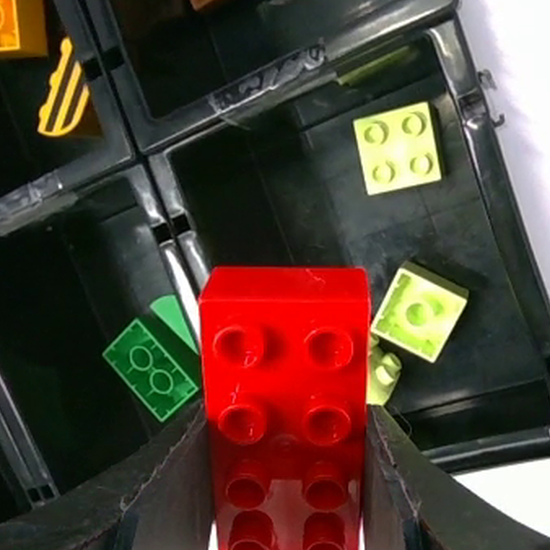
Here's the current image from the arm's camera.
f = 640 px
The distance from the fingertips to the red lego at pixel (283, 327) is 32 millimetres.
